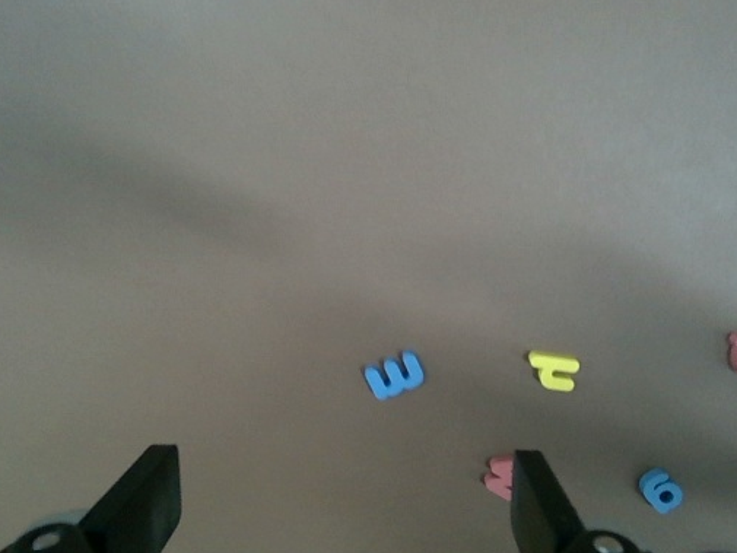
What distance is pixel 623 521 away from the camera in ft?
1.405

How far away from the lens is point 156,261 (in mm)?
371

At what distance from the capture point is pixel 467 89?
333 mm

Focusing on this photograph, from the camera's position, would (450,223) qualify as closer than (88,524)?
No

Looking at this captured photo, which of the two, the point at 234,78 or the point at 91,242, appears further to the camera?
the point at 91,242

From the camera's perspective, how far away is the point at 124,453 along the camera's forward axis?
417mm

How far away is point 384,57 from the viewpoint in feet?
1.077

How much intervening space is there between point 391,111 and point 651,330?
0.749 feet

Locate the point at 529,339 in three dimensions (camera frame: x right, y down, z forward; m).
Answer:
(0.109, 0.043, 0.383)

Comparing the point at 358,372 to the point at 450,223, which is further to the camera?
the point at 358,372

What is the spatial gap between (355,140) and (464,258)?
0.103 metres

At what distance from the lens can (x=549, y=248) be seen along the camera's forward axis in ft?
1.190

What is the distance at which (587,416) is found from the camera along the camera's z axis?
0.401 m

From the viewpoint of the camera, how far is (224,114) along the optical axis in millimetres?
341

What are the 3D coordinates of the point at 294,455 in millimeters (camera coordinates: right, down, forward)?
(-54, 130, 415)

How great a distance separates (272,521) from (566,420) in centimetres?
23.2

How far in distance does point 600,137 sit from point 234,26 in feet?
0.750
